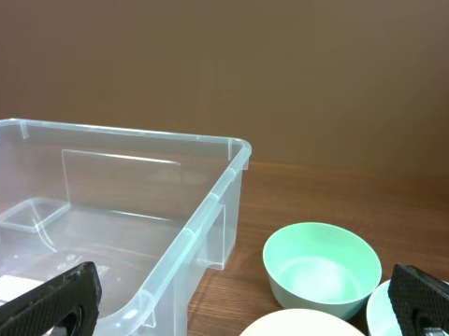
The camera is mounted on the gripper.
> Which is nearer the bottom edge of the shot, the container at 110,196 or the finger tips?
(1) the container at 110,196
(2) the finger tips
(2)
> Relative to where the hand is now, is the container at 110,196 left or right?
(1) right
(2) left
(2)
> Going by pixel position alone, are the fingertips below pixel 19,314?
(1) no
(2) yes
(1)
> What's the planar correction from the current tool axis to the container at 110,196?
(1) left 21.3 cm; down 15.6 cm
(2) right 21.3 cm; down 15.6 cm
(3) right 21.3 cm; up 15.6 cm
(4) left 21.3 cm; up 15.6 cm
(1)
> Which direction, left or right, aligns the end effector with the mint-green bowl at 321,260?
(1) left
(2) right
(2)
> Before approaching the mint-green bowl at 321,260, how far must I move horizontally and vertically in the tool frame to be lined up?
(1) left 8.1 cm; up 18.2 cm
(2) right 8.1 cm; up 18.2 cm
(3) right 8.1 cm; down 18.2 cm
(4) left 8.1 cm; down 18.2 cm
(3)
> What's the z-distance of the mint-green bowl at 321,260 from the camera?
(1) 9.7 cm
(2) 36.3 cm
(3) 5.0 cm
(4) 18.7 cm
(2)
